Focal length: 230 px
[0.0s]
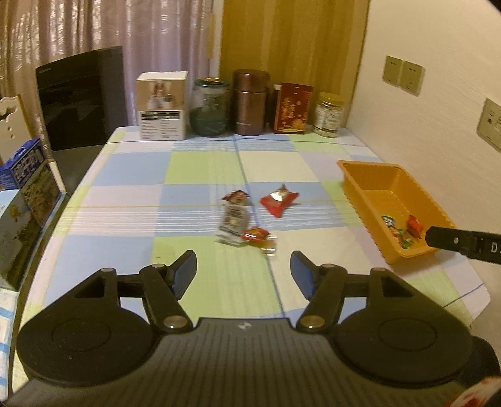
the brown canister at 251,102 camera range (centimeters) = 64.1
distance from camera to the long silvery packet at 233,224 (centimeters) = 37.9
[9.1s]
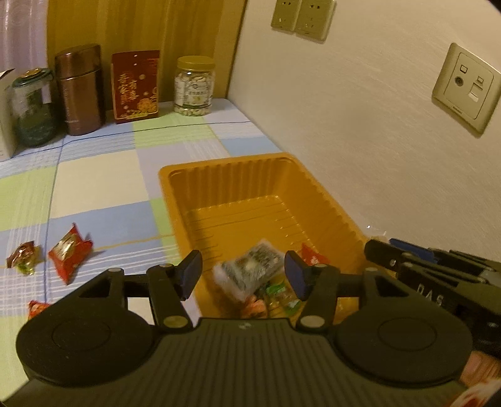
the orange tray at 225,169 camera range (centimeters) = 32.5
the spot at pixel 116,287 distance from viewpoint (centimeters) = 7.5
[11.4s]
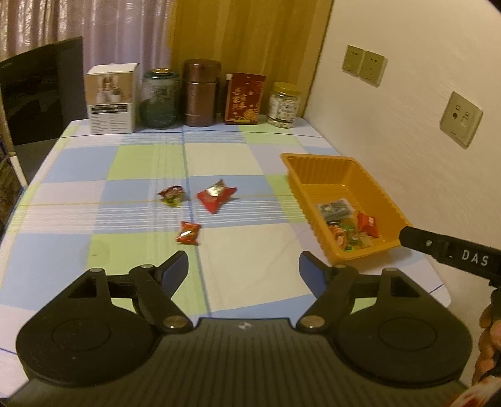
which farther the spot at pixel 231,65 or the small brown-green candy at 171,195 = spot at pixel 231,65
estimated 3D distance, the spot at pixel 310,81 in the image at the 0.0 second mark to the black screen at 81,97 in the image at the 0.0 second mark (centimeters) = 82.9
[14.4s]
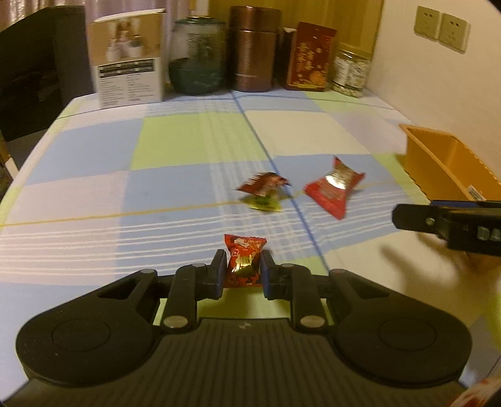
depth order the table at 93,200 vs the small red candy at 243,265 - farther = table
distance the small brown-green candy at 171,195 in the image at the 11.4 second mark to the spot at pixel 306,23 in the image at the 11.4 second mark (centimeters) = 70.3
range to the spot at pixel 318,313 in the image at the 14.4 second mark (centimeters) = 6.4
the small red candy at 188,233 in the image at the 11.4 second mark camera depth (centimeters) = 36.1
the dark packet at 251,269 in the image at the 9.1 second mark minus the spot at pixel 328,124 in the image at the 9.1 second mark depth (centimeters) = -14.3
